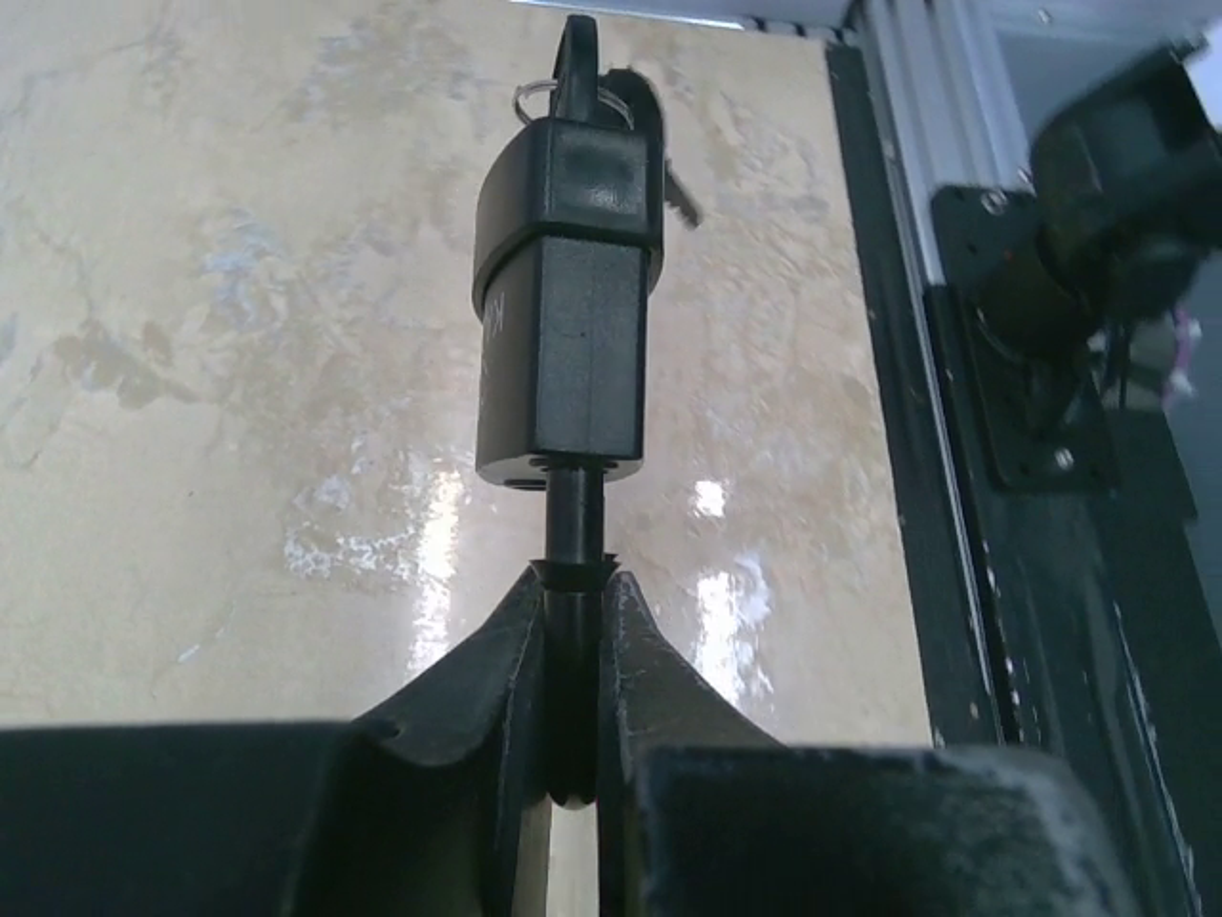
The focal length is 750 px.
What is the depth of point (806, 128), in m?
0.476
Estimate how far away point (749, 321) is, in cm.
41.0
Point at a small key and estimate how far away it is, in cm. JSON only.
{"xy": [634, 90], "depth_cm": 11.9}
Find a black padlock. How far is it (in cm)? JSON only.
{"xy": [569, 195], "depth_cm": 10.4}
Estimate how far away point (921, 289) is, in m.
0.436
